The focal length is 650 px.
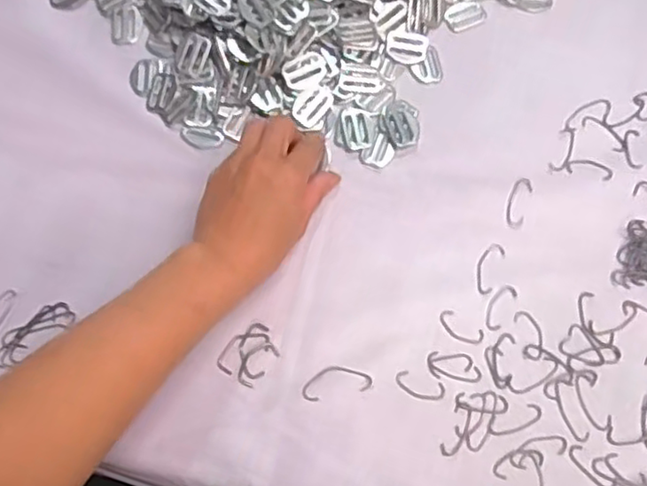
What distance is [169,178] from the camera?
479 millimetres

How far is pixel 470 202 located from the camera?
0.470 m

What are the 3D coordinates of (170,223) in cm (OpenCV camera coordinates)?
(-11.1, -1.4, 46.8)

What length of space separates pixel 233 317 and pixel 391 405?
12.1 centimetres

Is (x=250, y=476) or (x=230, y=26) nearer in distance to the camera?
(x=250, y=476)

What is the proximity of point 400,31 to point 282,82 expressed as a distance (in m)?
0.104

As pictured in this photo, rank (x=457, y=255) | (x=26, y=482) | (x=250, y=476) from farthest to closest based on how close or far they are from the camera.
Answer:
(x=457, y=255)
(x=250, y=476)
(x=26, y=482)

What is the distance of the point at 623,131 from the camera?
0.489 metres

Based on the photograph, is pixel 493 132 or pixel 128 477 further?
pixel 493 132

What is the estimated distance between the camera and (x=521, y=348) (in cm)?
43.6

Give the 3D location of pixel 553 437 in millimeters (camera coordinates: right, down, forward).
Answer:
(149, 126, 418)

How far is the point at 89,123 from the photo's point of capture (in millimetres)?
495

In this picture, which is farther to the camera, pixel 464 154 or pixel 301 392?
pixel 464 154

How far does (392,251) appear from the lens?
0.461 metres

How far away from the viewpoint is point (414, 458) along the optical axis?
0.413 m

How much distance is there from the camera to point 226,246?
396 mm

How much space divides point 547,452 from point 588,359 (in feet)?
0.225

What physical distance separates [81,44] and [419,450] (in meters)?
0.402

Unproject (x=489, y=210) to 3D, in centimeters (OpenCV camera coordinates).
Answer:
(12.0, -2.3, 46.8)

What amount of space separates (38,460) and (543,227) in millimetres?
353

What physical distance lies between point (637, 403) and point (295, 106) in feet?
1.037

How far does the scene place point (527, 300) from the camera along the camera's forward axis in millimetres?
448

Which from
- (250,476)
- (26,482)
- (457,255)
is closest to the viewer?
(26,482)
